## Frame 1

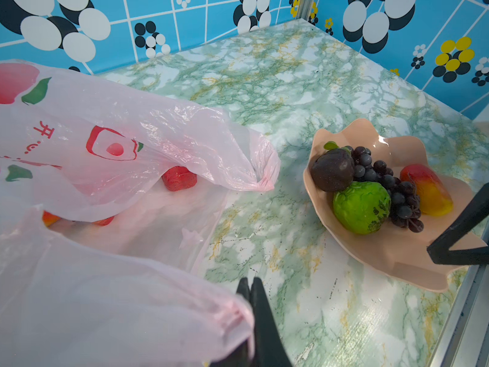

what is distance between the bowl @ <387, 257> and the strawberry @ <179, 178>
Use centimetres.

30.9

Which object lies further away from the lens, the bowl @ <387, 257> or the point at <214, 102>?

point at <214, 102>

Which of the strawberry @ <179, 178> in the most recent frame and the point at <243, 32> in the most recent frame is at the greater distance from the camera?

point at <243, 32> in the most recent frame

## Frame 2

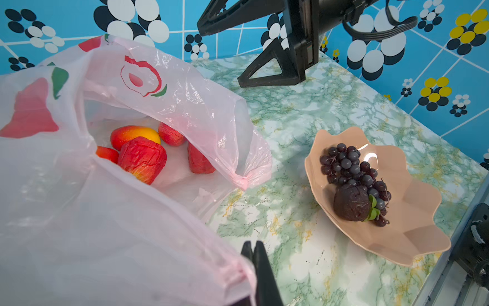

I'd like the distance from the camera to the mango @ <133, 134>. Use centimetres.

32.4

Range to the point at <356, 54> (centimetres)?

73.1

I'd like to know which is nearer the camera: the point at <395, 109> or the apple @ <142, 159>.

apple @ <142, 159>

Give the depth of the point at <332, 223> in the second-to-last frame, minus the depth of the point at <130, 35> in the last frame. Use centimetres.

-20.7

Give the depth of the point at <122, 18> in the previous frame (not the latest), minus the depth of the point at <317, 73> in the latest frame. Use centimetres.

-22.7

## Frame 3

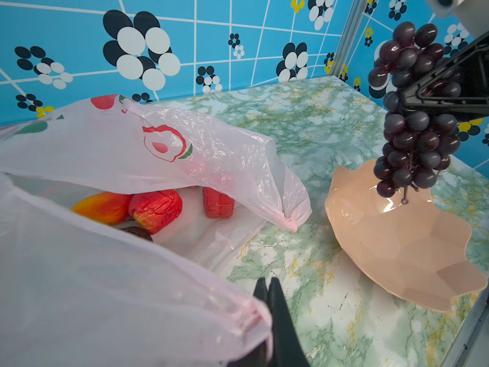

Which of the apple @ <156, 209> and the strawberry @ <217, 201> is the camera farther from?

strawberry

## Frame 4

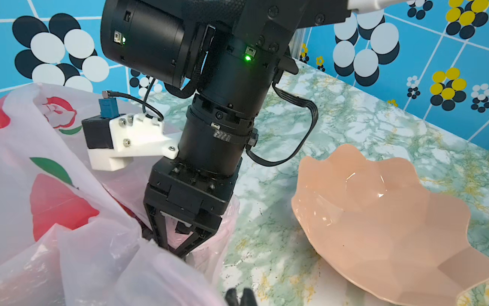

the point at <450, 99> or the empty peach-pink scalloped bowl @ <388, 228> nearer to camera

empty peach-pink scalloped bowl @ <388, 228>

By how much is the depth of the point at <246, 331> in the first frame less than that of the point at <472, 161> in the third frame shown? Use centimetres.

47.8

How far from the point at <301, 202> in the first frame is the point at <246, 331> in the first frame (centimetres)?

28.8

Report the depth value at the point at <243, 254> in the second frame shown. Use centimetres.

8.4

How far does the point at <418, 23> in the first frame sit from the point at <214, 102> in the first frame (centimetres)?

59.9

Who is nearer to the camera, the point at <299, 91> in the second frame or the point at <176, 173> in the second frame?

point at <176, 173> in the second frame

